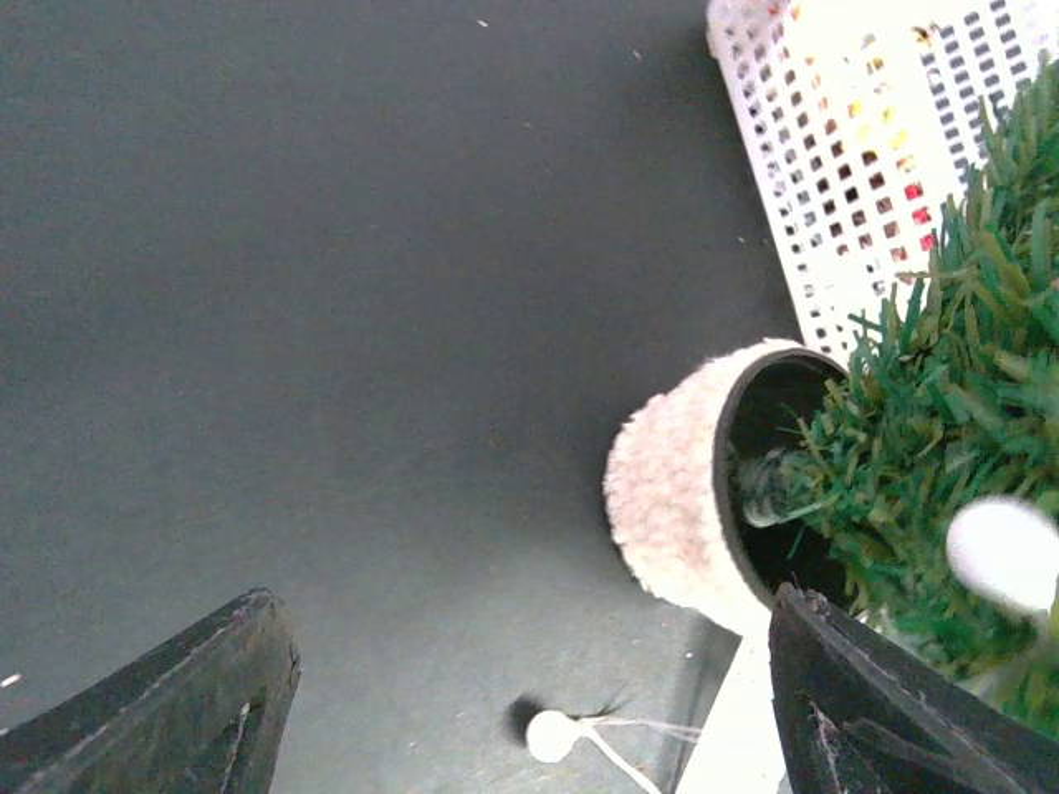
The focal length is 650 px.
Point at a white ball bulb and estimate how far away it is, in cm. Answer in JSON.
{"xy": [1001, 545], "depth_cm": 10.2}
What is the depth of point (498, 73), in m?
0.269
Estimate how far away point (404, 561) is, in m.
0.214
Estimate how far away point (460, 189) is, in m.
0.250
